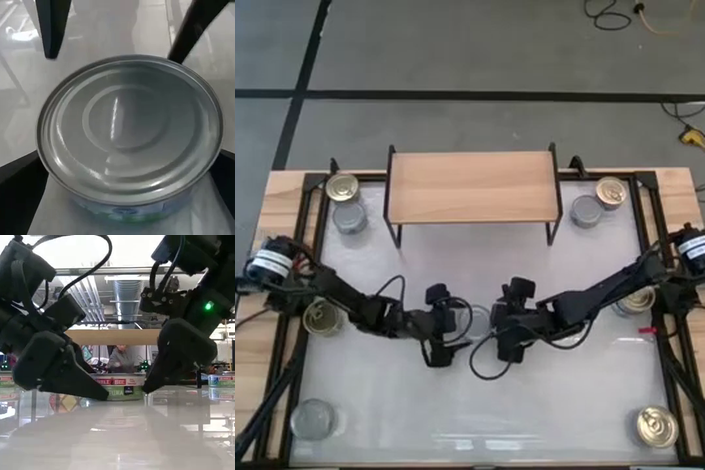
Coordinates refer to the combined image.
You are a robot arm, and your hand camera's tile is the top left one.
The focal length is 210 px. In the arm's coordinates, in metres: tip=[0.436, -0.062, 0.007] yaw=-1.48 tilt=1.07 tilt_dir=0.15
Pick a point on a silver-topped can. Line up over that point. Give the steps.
Silver-topped can: at (128, 127)
Going straight down, the gripper lands at: (131, 156)
Error right in the picture: about 0.000 m
Error up in the picture: about 0.000 m
Picture right, in the arm's axes = (cos(yaw), sin(yaw)) = (cos(-1.48), sin(-1.48)) = (0.091, -0.996)
Picture up, in the arm's axes = (-sin(yaw), cos(yaw)) = (0.996, 0.091)
Move = error right * picture right + error up * picture up = 0.000 * (0.091, -0.996) + 0.000 * (0.996, 0.091) = (0.000, 0.000) m
New position = tip + move = (0.436, -0.062) + (0.000, 0.000) = (0.436, -0.062) m
Distance to move = sqrt(0.000^2 + 0.000^2) = 0.000 m
Lined up before moving (within 0.02 m)? 0.000 < 0.02, so yes
